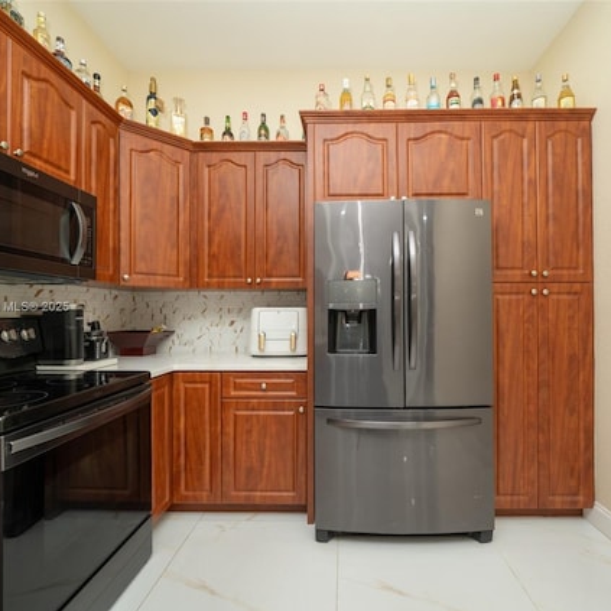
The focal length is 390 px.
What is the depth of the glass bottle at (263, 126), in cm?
268.8
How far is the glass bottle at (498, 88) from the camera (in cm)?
239.5
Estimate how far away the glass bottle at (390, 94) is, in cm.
230.9
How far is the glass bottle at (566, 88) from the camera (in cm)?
222.7
